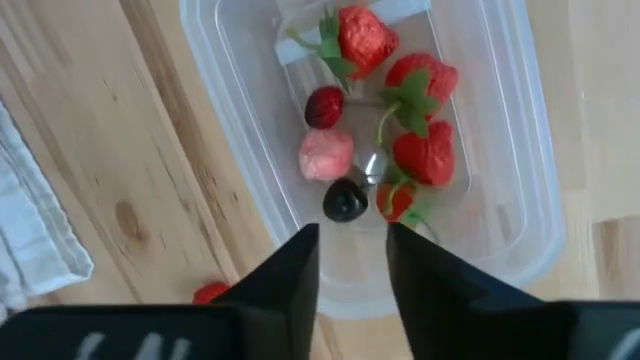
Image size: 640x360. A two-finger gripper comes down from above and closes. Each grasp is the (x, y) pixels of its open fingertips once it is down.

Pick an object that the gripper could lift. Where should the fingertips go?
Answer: [[518, 215], [538, 287]]

